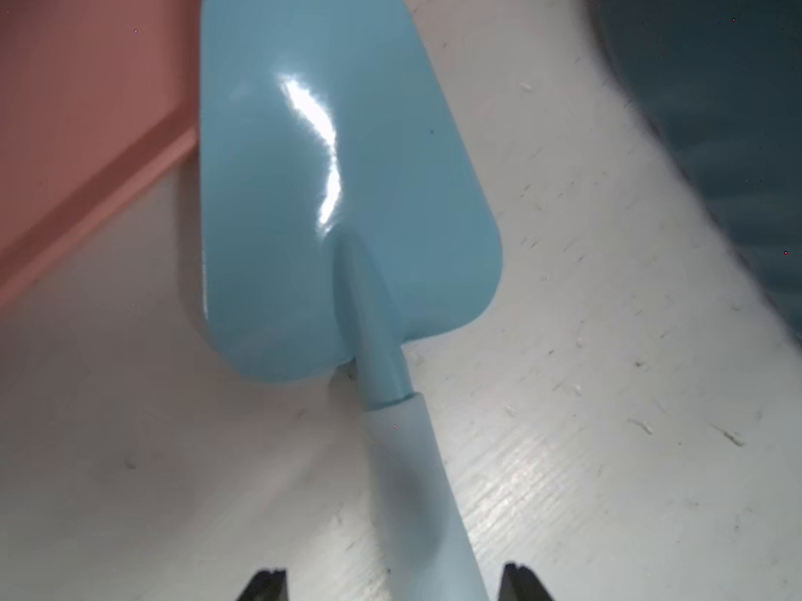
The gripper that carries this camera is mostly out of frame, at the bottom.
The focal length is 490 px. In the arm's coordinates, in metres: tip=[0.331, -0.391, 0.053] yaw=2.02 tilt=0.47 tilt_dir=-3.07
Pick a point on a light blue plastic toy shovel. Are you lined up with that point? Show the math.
Light blue plastic toy shovel: at (352, 238)
Spot straight below the gripper: (369, 506)
Offset right in the picture ≈ -0.006 m
Offset up in the picture ≈ 0.066 m
Picture right, in the arm's axes = (cos(yaw), sin(yaw)) = (cos(2.02), sin(2.02)) = (-0.434, 0.901)
Picture up, in the arm's axes = (-sin(yaw), cos(yaw)) = (-0.901, -0.434)
Move = offset right · picture right + offset up · picture up = -0.006 · (-0.434, 0.901) + 0.066 · (-0.901, -0.434) = (-0.057, -0.034) m
Target = tip + move = (0.331, -0.391) + (-0.057, -0.034) = (0.274, -0.425) m
Distance to move = √((-0.057)² + (-0.034)²) = 0.066 m
Lined up (within 0.02 m)? 0.066 ≥ 0.02, so no
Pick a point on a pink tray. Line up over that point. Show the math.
Pink tray: at (17, 132)
Spot straight below the gripper: (369, 506)
Offset right in the picture ≈ -0.079 m
Offset up in the picture ≈ 0.087 m
Picture right, in the arm's axes = (cos(yaw), sin(yaw)) = (cos(2.02), sin(2.02)) = (-0.434, 0.901)
Picture up, in the arm's axes = (-sin(yaw), cos(yaw)) = (-0.901, -0.434)
Move = offset right · picture right + offset up · picture up = -0.079 · (-0.434, 0.901) + 0.087 · (-0.901, -0.434) = (-0.044, -0.109) m
Target = tip + move = (0.331, -0.391) + (-0.044, -0.109) = (0.287, -0.500) m
Distance to move = √((-0.044)² + (-0.109)²) = 0.118 m
Lined up already (within 0.02 m)? 0.118 ≥ 0.02, so no
